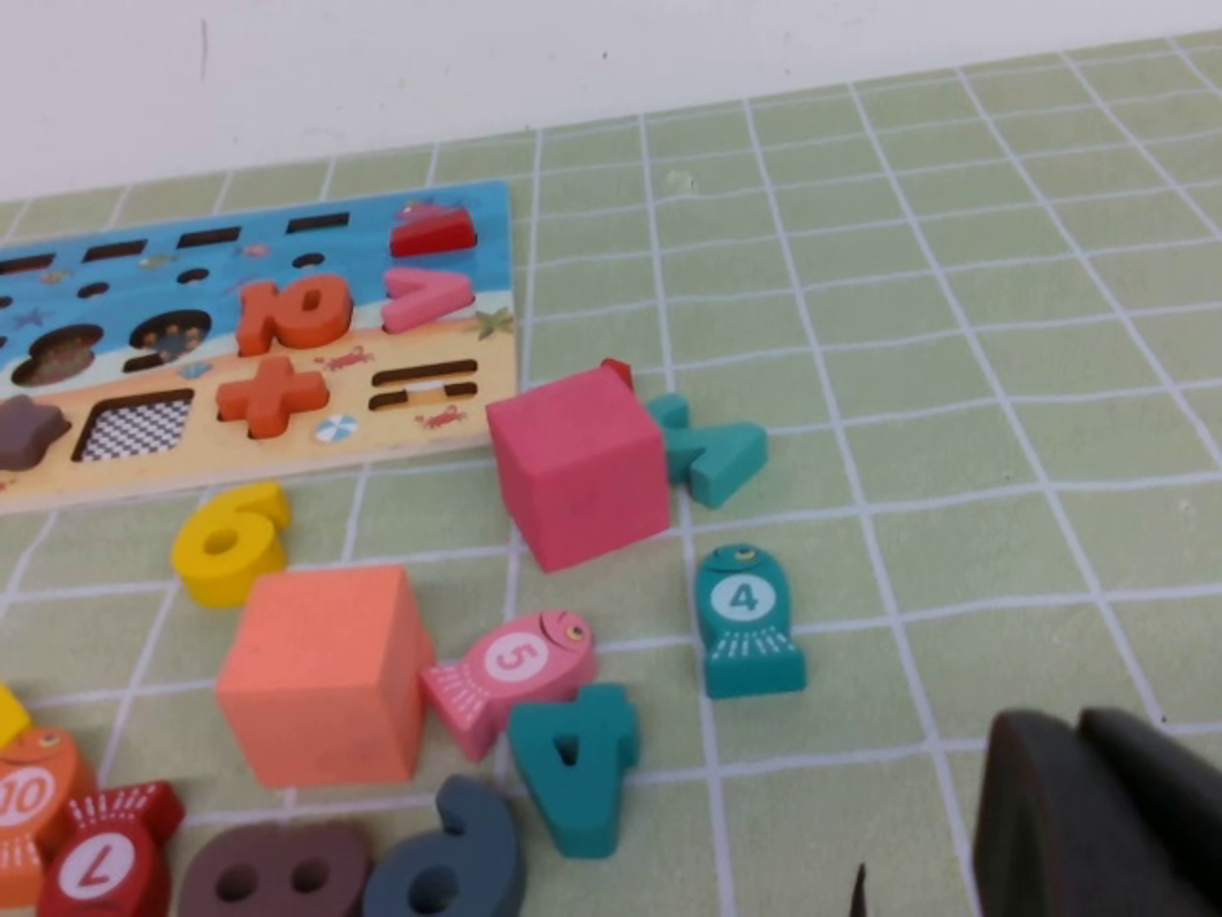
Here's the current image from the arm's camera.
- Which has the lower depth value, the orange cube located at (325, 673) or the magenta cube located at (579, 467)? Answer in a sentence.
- The orange cube located at (325, 673) and the magenta cube located at (579, 467) differ in depth, and the closer of them is the orange cube.
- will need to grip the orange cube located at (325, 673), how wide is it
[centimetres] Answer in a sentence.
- The real-world width of the orange cube located at (325, 673) is close to 5 centimetres.
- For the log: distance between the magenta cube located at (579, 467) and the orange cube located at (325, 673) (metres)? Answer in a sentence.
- The magenta cube located at (579, 467) and the orange cube located at (325, 673) sit about 0.08 metres from each other.
